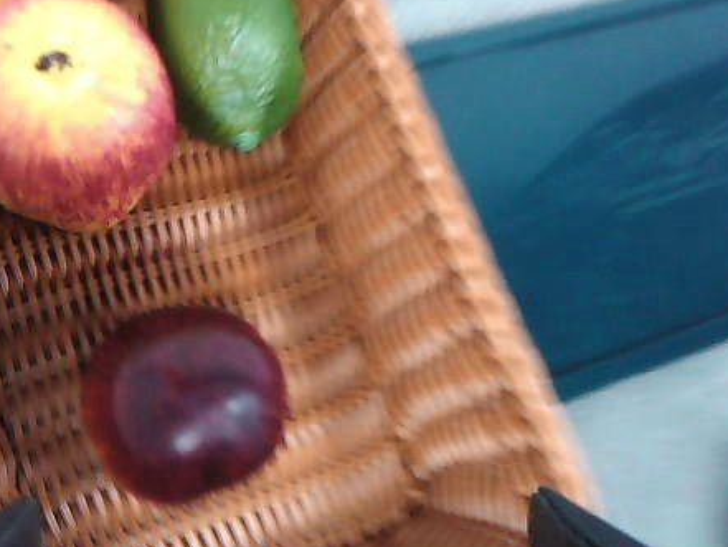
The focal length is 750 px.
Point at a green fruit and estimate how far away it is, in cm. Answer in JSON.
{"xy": [230, 35], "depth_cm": 24.5}
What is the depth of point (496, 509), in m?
0.240
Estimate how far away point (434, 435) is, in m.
0.261
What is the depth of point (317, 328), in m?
0.283
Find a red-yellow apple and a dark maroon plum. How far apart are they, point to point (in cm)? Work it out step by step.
Red-yellow apple: pixel (61, 103), depth ~ 21.4 cm
Dark maroon plum: pixel (184, 402), depth ~ 20.8 cm
Offset in the image plane ~ 9.2 cm
Depth offset = 21.4 - 20.8 = 0.6 cm
Total distance = sqrt(offset in the image plane**2 + depth offset**2) = sqrt(9.2**2 + 0.6**2) = 9.2 cm
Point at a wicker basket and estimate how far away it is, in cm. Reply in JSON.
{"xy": [425, 432], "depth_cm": 26.4}
